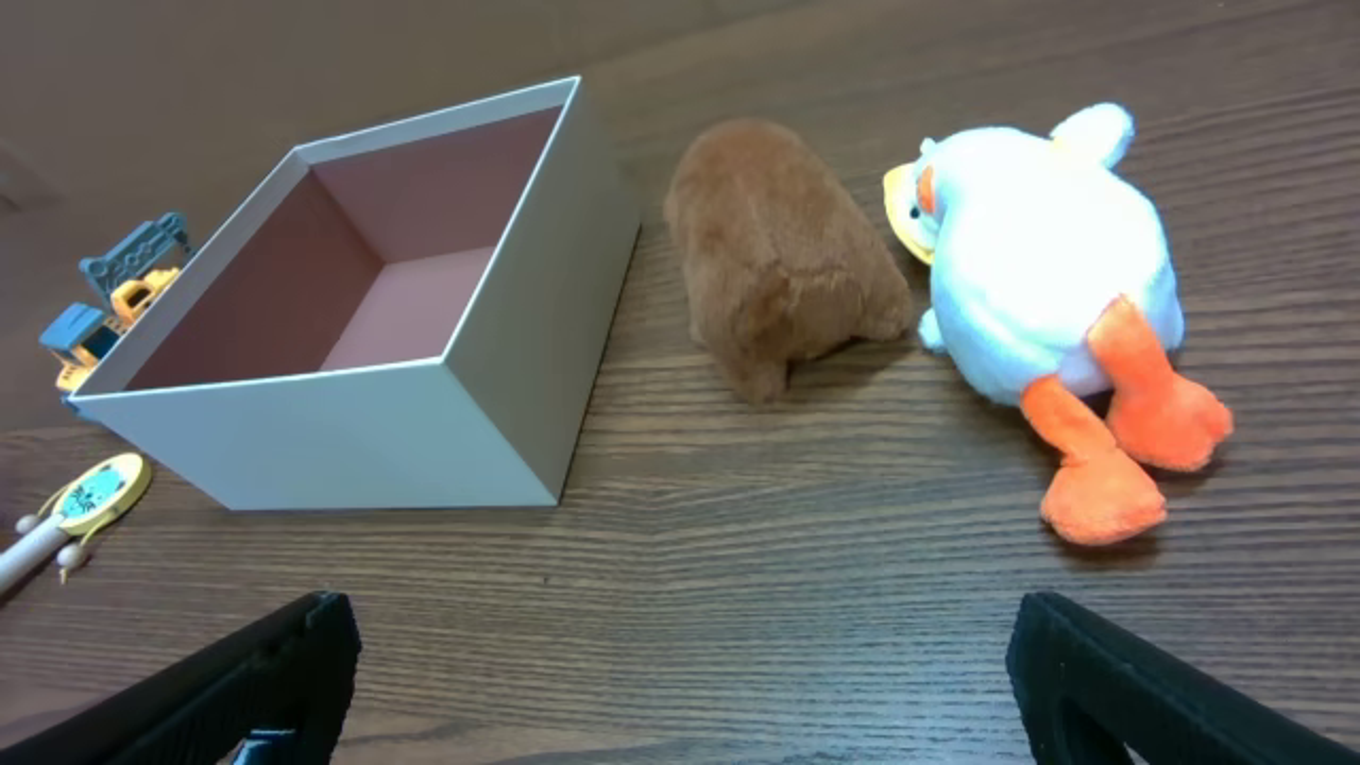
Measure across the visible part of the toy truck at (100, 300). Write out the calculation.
Physical size ≈ 10.9 cm
Edge pixels: (54, 352), (177, 215)
Apparent size = √((177 − 54)² + (352 − 215)²) = 184 px
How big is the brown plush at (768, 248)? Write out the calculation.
Physical size ≈ 10.1 cm
Edge pixels: (709, 130), (821, 354)
Apparent size = √((821 − 709)² + (354 − 130)²) = 250 px
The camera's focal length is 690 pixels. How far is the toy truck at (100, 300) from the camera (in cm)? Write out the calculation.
Distance from the camera = focal length × physical size ÷ apparent size = 690 × 10.9 ÷ 184 = 40.9 cm
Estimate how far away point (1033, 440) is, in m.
0.242
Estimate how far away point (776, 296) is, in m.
0.246
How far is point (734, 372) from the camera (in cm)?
27.6
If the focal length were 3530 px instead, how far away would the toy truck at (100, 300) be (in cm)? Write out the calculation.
Distance from the camera = focal length × physical size ÷ apparent size = 3530 × 10.9 ÷ 184 = 209.1 cm
